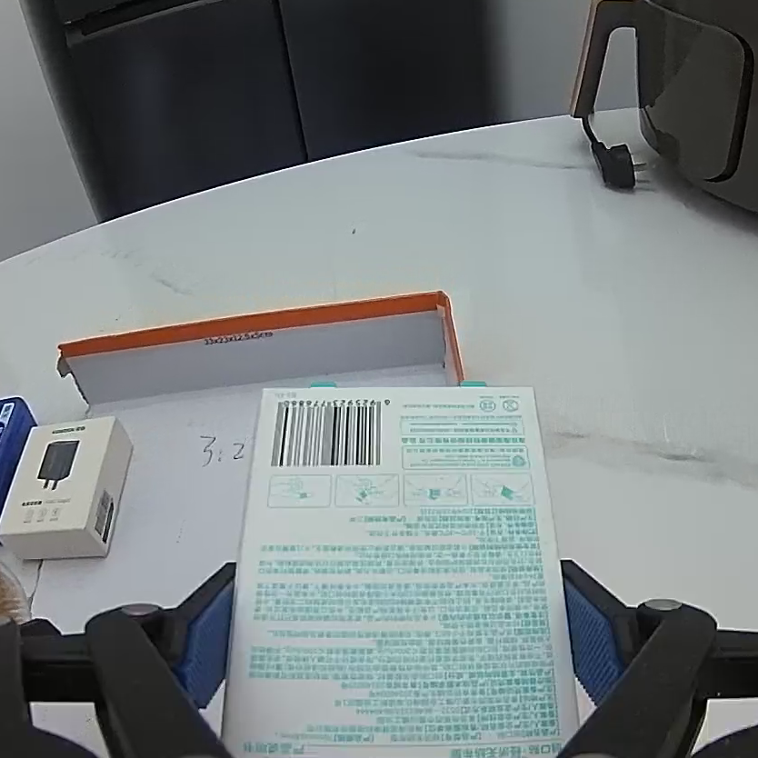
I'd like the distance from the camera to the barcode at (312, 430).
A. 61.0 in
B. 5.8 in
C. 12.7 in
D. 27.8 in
B
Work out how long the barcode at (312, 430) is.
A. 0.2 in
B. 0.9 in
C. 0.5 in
B
